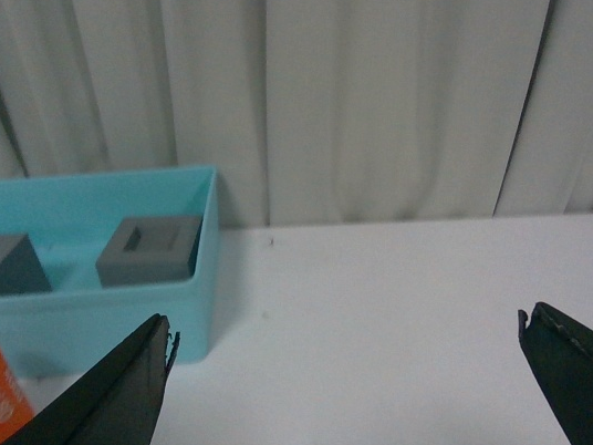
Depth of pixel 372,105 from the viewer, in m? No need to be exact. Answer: 0.54 m
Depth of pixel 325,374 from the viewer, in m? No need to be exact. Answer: 0.41 m
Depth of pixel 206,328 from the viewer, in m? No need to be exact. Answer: 0.42 m
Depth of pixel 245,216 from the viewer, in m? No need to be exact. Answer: 0.62 m
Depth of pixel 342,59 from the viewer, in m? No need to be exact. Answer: 0.50 m
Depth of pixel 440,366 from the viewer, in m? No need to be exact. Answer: 0.42 m
